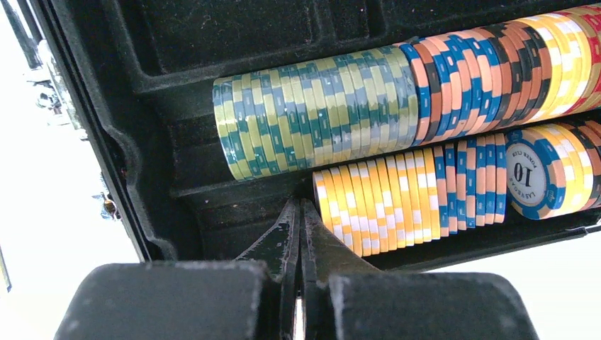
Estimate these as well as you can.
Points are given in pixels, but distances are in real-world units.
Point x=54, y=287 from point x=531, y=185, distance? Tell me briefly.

Looks like 9.5 in.

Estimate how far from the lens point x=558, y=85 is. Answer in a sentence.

Point x=558, y=85 sits about 4.0 in away.

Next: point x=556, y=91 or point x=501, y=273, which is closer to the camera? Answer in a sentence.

It looks like point x=556, y=91 is nearer.

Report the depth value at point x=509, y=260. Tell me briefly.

7.1 in.

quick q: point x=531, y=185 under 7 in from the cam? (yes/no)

yes

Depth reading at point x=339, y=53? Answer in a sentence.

I'd say 4.1 in.

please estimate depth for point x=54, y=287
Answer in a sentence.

The depth is 6.5 in.

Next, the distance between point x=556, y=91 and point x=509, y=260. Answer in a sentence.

The distance is about 4.6 in.

